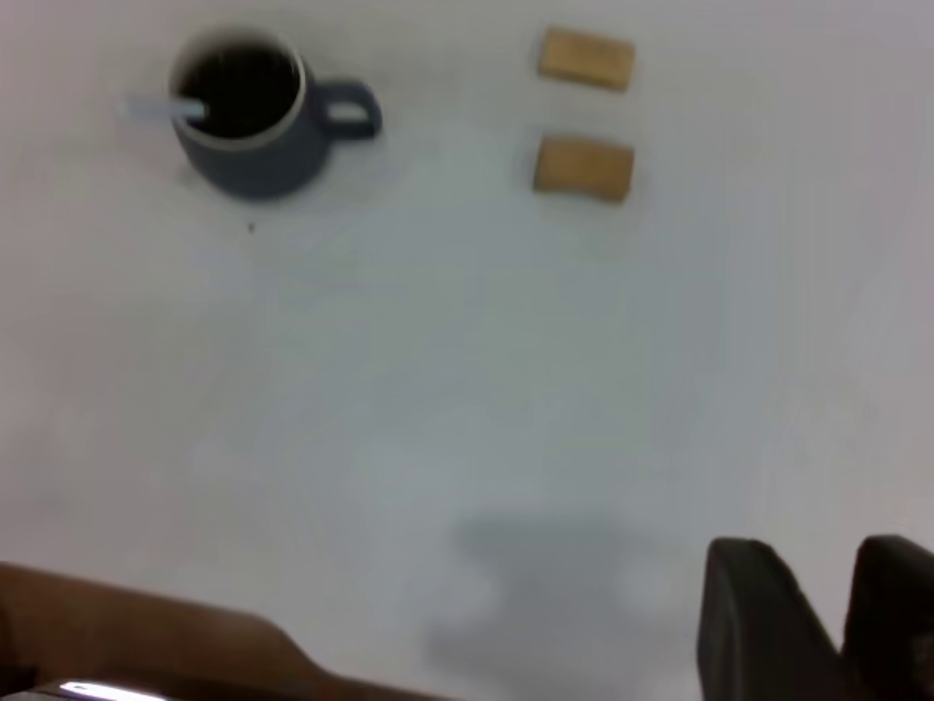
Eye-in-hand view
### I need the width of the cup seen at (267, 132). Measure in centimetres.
10.5 centimetres.

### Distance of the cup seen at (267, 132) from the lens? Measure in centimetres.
51.2 centimetres.

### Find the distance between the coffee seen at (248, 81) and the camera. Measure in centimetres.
55.3 centimetres.

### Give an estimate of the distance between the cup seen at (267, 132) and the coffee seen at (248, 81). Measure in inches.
2.4 inches.

